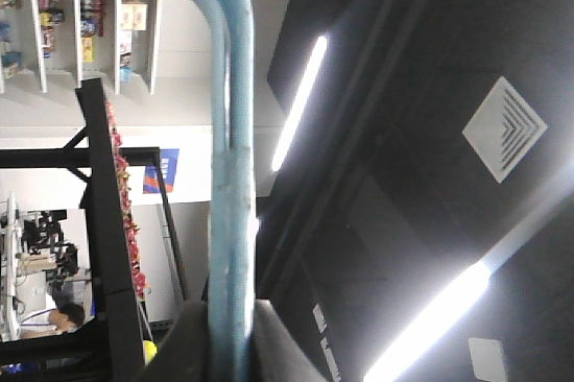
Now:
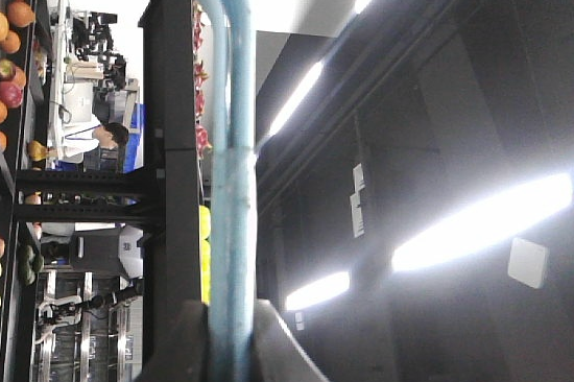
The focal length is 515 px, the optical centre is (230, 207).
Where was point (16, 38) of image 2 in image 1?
out of view
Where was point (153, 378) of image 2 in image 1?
on the gripper
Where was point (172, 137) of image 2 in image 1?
[111, 282]
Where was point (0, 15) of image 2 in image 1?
out of view
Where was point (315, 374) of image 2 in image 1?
on the gripper
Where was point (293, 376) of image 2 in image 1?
on the gripper
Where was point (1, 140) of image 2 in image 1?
out of view
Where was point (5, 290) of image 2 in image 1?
out of view
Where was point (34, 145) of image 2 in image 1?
out of view
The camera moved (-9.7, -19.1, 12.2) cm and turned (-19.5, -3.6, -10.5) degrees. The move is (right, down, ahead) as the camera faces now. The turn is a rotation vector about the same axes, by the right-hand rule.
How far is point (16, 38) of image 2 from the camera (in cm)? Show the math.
Match in image 1: out of view, so can't triangulate
Depth ≈ 179.8 cm
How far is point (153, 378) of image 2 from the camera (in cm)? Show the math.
Match in image 1: it moves with the camera, so can't triangulate
Depth ≈ 8.2 cm
